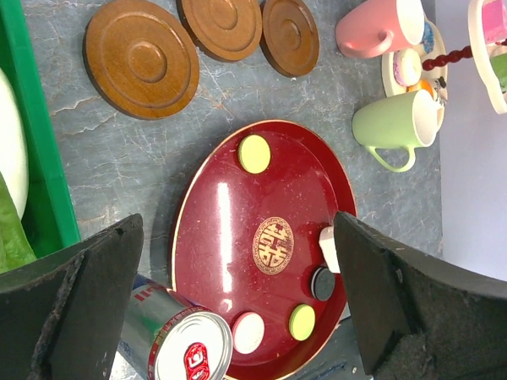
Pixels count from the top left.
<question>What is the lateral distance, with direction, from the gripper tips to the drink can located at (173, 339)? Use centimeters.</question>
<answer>3.5 centimeters to the left.</answer>
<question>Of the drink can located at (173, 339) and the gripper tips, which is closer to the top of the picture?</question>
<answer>The gripper tips are nearer the top of the picture than the drink can located at (173, 339).</answer>
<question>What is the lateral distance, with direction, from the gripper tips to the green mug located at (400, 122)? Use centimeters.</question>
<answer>22.5 centimeters to the right.</answer>
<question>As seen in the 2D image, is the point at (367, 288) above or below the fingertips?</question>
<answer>The point at (367, 288) appears below the fingertips in the 2D image.</answer>
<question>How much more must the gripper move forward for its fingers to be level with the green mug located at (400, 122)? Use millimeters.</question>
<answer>Close to 275 millimeters.</answer>
